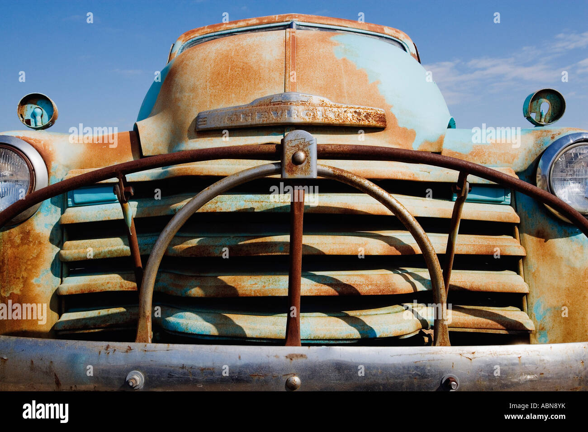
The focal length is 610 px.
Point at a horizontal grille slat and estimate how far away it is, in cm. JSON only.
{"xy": [309, 321], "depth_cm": 159.7}
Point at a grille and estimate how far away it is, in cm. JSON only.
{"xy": [255, 263], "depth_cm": 171.3}
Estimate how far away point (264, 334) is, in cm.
157.4
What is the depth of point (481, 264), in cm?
180.1
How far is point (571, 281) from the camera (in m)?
1.751
